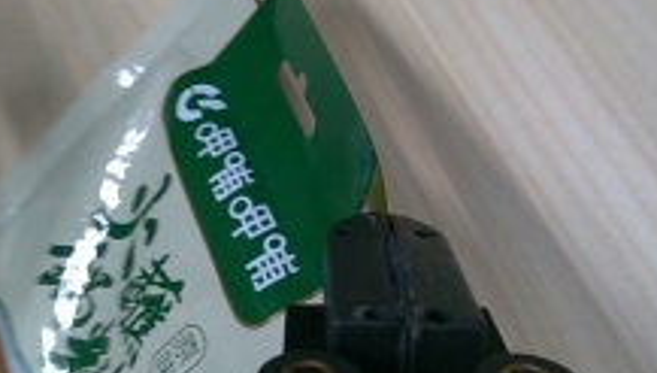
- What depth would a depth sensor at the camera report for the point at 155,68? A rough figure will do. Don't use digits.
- twenty centimetres
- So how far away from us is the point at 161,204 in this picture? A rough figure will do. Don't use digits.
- eighteen centimetres
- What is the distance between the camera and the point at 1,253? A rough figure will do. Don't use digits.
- twenty centimetres
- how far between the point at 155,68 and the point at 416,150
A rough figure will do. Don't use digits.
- nine centimetres
